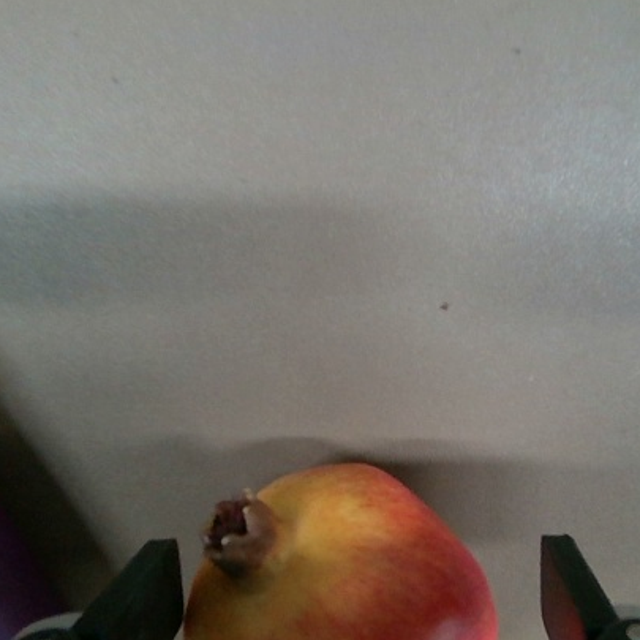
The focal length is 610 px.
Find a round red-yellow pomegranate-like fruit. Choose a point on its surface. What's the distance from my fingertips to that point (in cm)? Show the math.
Where the fingertips would meet: pixel (361, 549), depth ≈ 16.4 cm
Round red-yellow pomegranate-like fruit: pixel (337, 593), depth ≈ 13.0 cm
Forward = object depth − fingertip depth = 13.0 − 16.4 = -3.4 cm
Right of the fingertips ≈ -0.3 cm
Down from the fingertips ≈ -0.3 cm
Distance = √(forward² + right² + down²) = √((-3.4)² + (-0.3)² + (-0.3)²) = 3.4 cm
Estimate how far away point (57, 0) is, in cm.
16.2
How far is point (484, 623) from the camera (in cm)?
14.6
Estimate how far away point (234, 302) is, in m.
0.179
